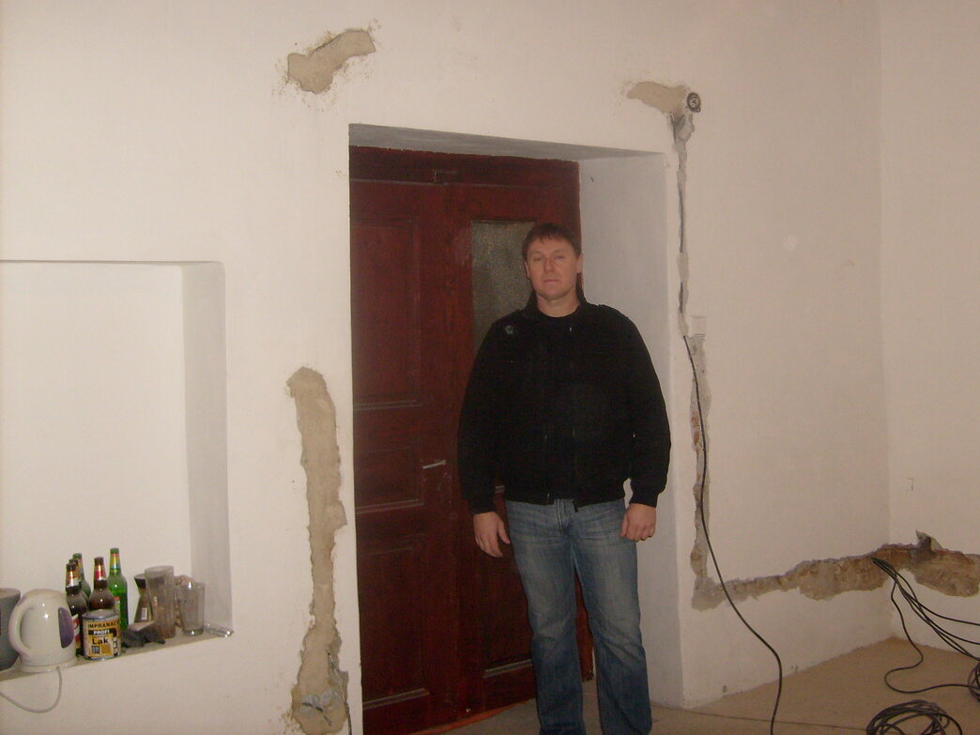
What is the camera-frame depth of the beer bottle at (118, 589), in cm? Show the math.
Edges: (110, 549), (128, 626)
Real span across the line of sight ≈ 24.0 cm
Span in the image = sqrt((128 - 110)^2 + (626 - 549)^2) = 79 px
Focal length ≈ 1140 px
Depth = focal length * real span / span in the image = 1140 * 24.0 / 79 = 346.3 cm
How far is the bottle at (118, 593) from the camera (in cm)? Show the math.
Edges: (109, 550), (128, 626)
Real span across the line of sight ≈ 23.9 cm
Span in the image = sqrt((128 - 109)^2 + (626 - 550)^2) = 78 px
Depth = focal length * real span / span in the image = 1140 * 23.9 / 78 = 349.3 cm
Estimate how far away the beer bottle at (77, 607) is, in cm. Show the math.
Edges: (66, 565), (82, 652)
Real span across the line of sight ≈ 25.6 cm
Span in the image = sqrt((82 - 66)^2 + (652 - 565)^2) = 88 px
Depth = focal length * real span / span in the image = 1140 * 25.6 / 88 = 331.6 cm
